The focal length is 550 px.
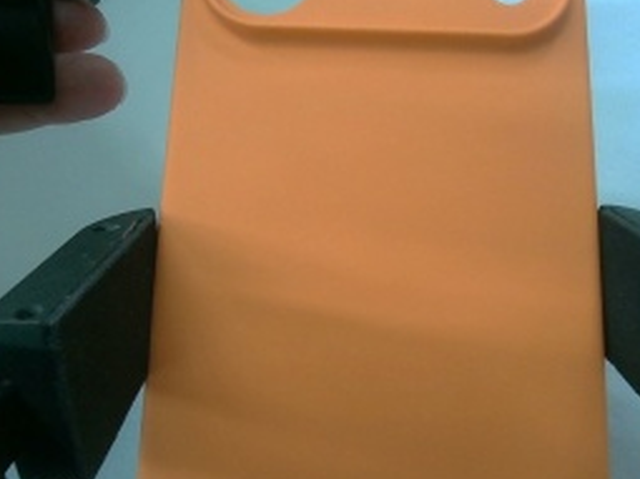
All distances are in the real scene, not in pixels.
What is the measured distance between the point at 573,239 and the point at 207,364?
0.06 m

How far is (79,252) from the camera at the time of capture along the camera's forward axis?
0.236ft

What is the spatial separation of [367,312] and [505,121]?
0.118 feet

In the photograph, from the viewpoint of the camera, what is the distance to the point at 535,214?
8.0 cm

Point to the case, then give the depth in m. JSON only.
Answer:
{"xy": [370, 262], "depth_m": 0.079}

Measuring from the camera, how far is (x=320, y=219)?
0.08 meters

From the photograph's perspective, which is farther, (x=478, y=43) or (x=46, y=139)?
(x=46, y=139)

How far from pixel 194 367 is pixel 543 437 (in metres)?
0.05

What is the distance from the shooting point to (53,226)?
0.22 metres

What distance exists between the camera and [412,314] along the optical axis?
77 mm

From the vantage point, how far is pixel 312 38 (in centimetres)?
8.5

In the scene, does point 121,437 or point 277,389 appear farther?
point 121,437

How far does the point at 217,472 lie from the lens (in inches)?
2.98

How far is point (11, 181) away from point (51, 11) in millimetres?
92

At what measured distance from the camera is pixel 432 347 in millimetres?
76

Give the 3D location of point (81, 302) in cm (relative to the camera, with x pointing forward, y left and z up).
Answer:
(6.1, 2.6, -0.7)

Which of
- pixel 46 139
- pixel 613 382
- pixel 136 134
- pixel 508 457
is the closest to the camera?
pixel 508 457

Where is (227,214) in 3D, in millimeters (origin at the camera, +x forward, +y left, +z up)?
(81, 14, 4)
